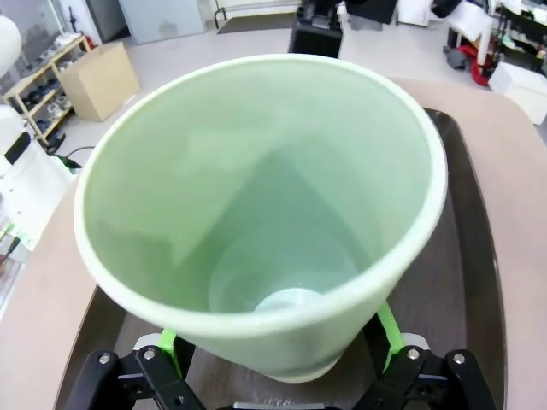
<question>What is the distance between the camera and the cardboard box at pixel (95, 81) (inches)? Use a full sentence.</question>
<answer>Along the camera's viewing axis, the cardboard box at pixel (95, 81) is 77.1 inches out.</answer>
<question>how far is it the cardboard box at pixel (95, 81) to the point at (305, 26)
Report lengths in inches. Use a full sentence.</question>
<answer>The direct distance between the cardboard box at pixel (95, 81) and the point at (305, 26) works out to 95.6 inches.</answer>
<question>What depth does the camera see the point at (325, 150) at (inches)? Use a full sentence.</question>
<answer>The range from the camera to the point at (325, 150) is 4.5 inches.</answer>
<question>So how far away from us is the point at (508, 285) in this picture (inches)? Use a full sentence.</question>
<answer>The z-distance from the camera to the point at (508, 285) is 7.4 inches.</answer>
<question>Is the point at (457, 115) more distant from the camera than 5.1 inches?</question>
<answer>yes</answer>
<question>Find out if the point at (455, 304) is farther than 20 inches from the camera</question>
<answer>no</answer>
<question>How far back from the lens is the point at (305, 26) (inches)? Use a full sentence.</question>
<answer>The point at (305, 26) appears at a camera distance of 7.5 inches.</answer>
